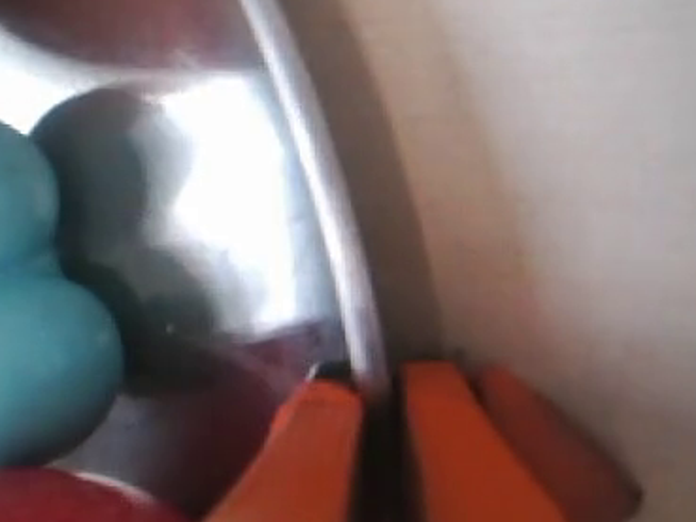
**Question:** Range to the surface at (229, 161)?
**Answer:** 12.2 centimeters

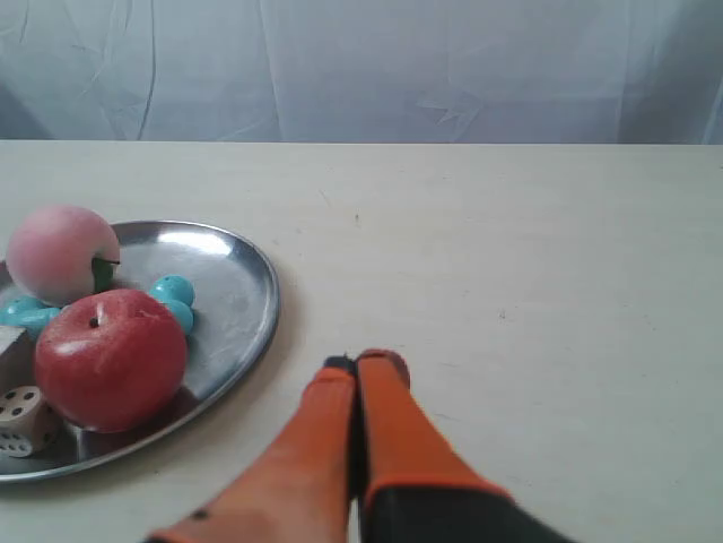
**Question:** Range to the surface at (340, 354)?
**Answer:** 38.4 centimeters

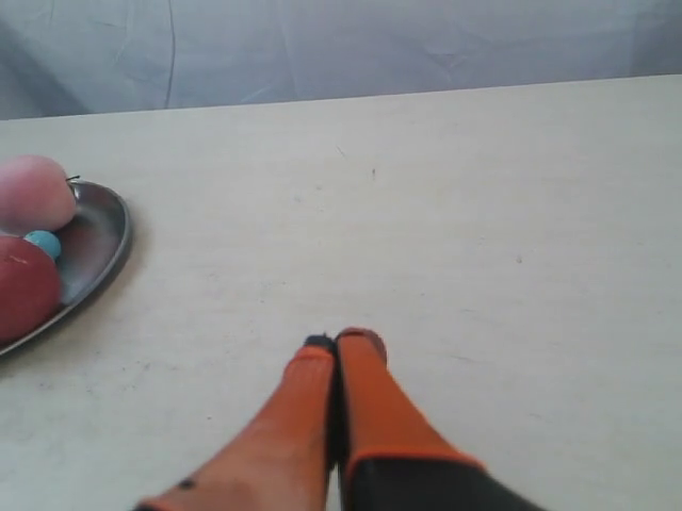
**Question:** Range to the surface at (151, 454)?
**Answer:** 31.9 centimeters

